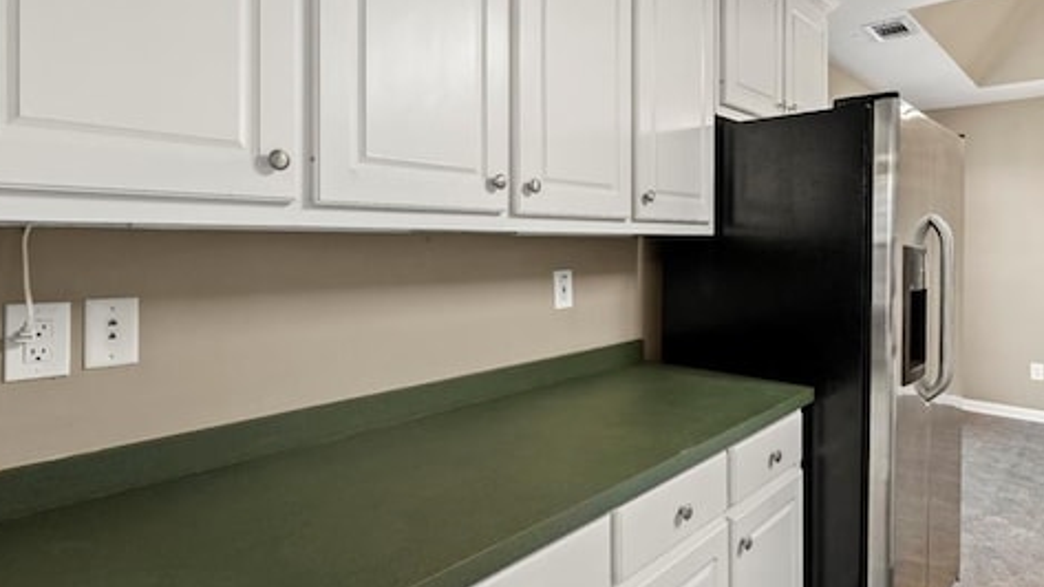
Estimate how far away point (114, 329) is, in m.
1.104
